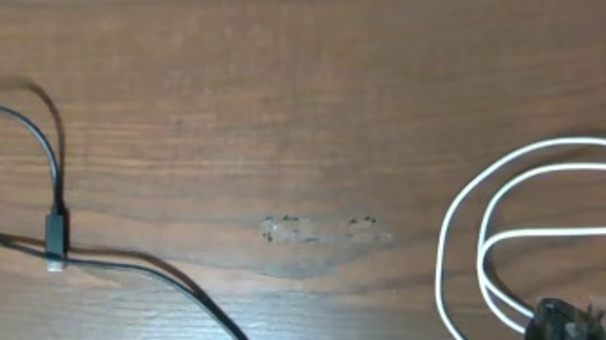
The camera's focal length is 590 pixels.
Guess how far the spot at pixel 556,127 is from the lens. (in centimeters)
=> 36.1 cm.
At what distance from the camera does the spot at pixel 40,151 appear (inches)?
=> 16.0 in.
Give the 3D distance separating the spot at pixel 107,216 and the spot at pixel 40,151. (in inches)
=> 2.8 in.
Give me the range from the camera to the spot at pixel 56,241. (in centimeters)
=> 39.9 cm.
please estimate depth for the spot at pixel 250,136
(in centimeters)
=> 38.6 cm.
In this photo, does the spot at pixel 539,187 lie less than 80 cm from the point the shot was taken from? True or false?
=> True.
